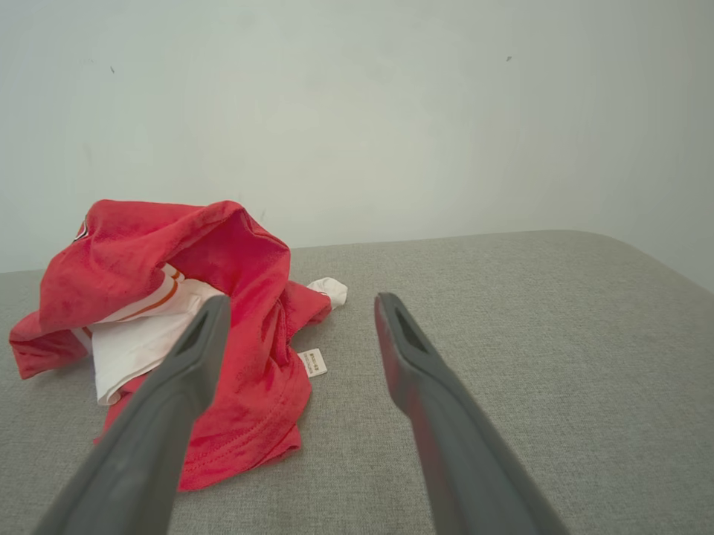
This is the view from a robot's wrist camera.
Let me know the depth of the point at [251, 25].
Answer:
51.6 cm
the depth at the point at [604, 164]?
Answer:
62.0 cm
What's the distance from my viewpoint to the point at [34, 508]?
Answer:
16.9 cm
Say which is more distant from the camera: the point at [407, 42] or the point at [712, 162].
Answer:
the point at [712, 162]
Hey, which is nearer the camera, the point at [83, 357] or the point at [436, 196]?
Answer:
the point at [83, 357]
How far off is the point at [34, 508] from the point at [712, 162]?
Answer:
92.4 cm
